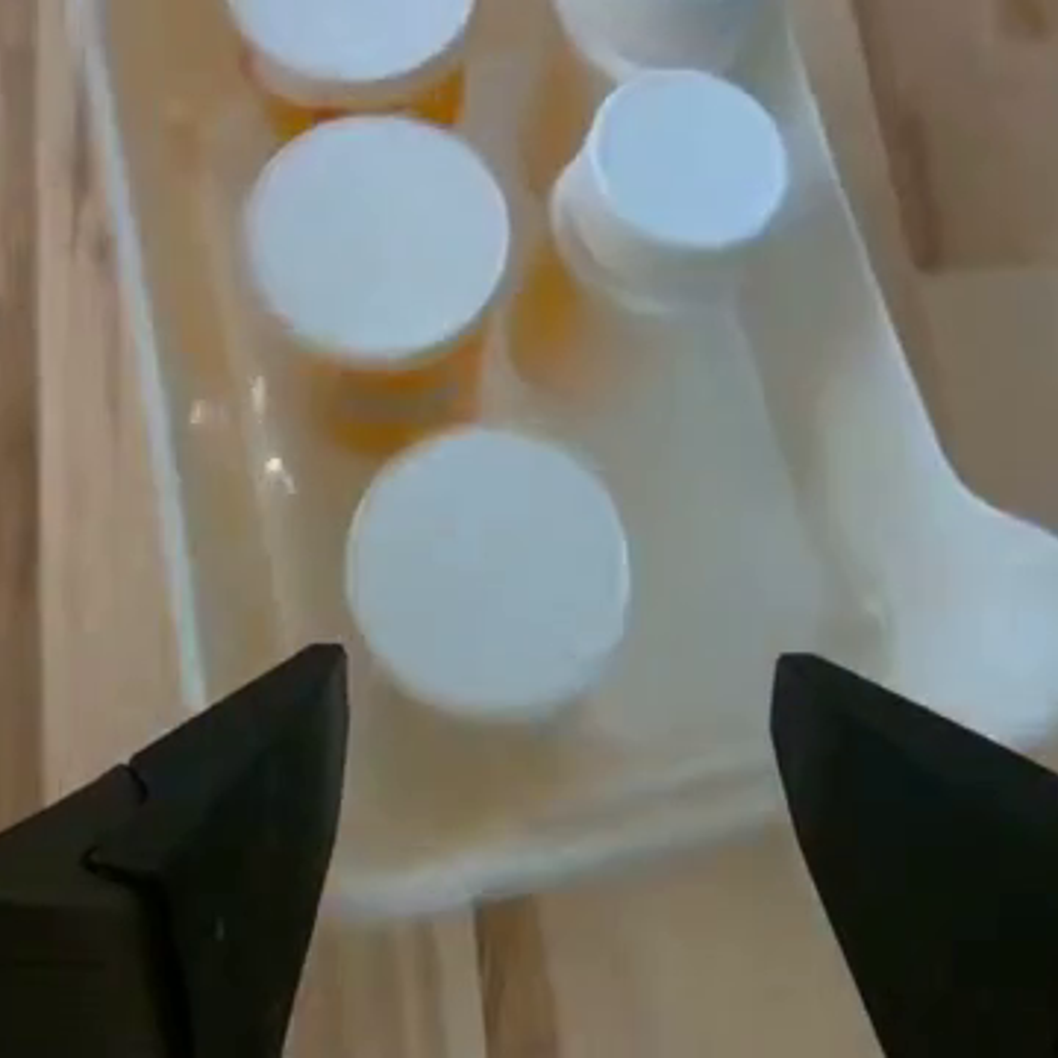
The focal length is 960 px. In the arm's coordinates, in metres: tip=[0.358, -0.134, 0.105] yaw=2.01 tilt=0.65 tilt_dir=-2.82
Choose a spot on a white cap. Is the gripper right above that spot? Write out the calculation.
White cap: at (486, 553)
Going straight down, the gripper lands at: (528, 738)
Error right in the picture ≈ -0.007 m
Error up in the picture ≈ 0.029 m
Picture right, in the arm's axes = (cos(yaw), sin(yaw)) = (cos(2.01), sin(2.01)) = (-0.425, 0.905)
Picture up, in the arm's axes = (-sin(yaw), cos(yaw)) = (-0.905, -0.425)
Move = error right × picture right + error up × picture up = -0.007 × (-0.425, 0.905) + 0.029 × (-0.905, -0.425) = (-0.023, -0.019) m
Goal = tip + move = (0.358, -0.134) + (-0.023, -0.019) = (0.335, -0.153) m
Distance to move = √((-0.023)² + (-0.019)²) = 0.030 m
Lined up (within 0.02 m)? 0.030 ≥ 0.02, so no
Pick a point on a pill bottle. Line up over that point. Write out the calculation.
Pill bottle: at (348, 57)
Going straight down, the gripper lands at: (528, 738)
Error right in the picture ≈ -0.033 m
Error up in the picture ≈ 0.117 m
Picture right, in the arm's axes = (cos(yaw), sin(yaw)) = (cos(2.01), sin(2.01)) = (-0.425, 0.905)
Picture up, in the arm's axes = (-sin(yaw), cos(yaw)) = (-0.905, -0.425)
Move = error right × picture right + error up × picture up = -0.033 × (-0.425, 0.905) + 0.117 × (-0.905, -0.425) = (-0.092, -0.080) m
Goal = tip + move = (0.358, -0.134) + (-0.092, -0.080) = (0.266, -0.214) m
Distance to move = √((-0.092)² + (-0.080)²) = 0.122 m
Already lined up (within 0.02 m)? 0.122 ≥ 0.02, so no
